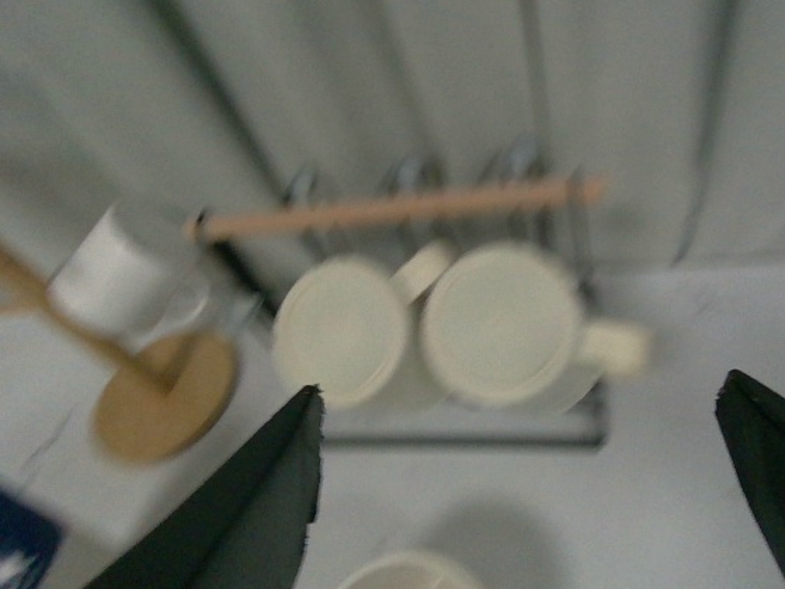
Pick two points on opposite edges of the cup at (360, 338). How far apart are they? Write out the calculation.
True size ≈ 7.3 cm
Opposite edges: (356, 408), (365, 258)
Size in the image = sqrt((365 - 356)^2 + (408 - 258)^2) = 150 px
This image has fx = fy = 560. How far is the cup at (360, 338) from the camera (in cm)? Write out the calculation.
Distance = focal length * true size / size in the image = 560 * 7.3 / 150 = 27.3 cm
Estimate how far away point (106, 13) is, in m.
0.29
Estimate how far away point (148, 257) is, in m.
0.36
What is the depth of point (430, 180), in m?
0.34
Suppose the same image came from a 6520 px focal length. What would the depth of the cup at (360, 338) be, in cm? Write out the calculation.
Distance = focal length * true size / size in the image = 6520 * 7.3 / 150 = 317.3 cm
